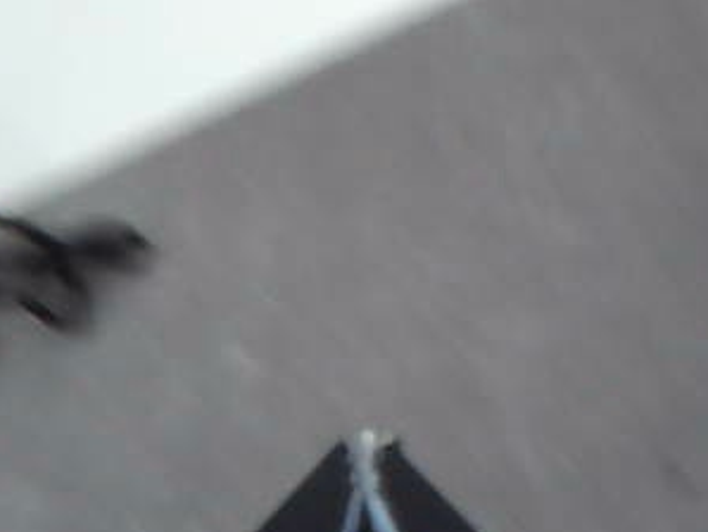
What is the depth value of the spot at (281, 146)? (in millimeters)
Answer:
686
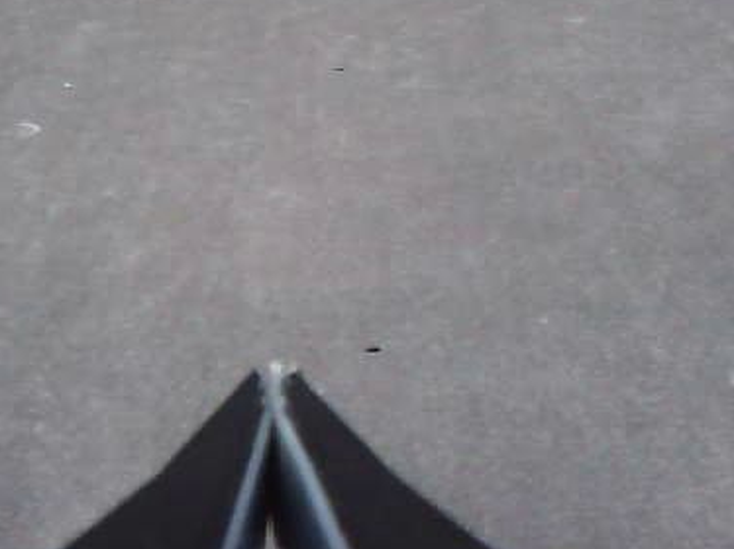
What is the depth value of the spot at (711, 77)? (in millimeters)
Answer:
534
